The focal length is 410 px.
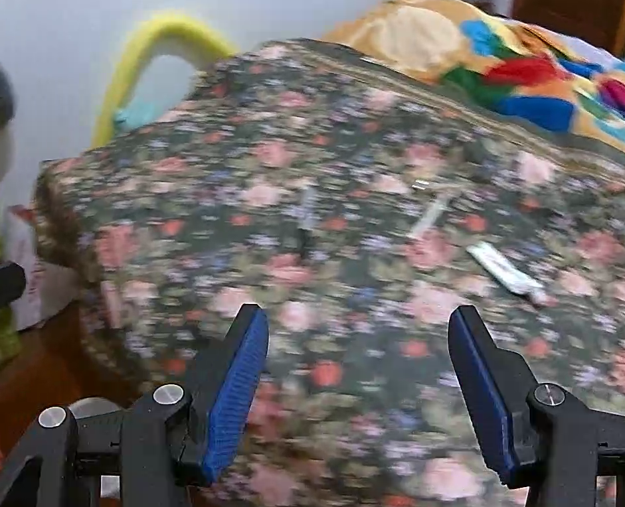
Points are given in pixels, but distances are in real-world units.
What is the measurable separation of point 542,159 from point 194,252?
18.14 inches

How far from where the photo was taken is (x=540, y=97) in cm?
53.3

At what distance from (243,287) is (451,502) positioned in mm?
288

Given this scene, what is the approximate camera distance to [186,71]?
120.8 centimetres

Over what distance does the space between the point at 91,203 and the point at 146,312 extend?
0.621ft

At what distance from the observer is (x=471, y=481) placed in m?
0.273

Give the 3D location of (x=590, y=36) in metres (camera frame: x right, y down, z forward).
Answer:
(1.744, -1.355, 1.883)

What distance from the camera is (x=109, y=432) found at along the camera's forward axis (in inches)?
2.98

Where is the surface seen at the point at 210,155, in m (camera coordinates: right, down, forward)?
(-0.150, -0.139, 0.571)

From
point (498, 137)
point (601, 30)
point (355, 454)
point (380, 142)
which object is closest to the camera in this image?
point (355, 454)

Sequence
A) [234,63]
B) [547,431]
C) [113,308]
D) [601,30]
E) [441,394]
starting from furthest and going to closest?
[601,30] > [234,63] > [113,308] > [441,394] > [547,431]

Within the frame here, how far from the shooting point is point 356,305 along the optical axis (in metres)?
0.402

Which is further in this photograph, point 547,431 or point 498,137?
point 498,137

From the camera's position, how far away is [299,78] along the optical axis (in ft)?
2.263

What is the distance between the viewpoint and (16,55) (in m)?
0.802

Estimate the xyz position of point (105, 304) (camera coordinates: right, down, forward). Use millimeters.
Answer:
(-250, 66, 448)

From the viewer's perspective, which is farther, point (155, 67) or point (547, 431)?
point (155, 67)

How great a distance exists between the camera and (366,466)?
0.296 meters

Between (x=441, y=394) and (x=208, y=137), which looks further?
(x=208, y=137)

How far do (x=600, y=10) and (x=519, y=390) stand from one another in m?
2.810

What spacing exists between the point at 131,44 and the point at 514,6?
248.3 centimetres

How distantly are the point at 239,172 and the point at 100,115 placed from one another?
0.850 metres

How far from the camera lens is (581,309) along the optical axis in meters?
0.363
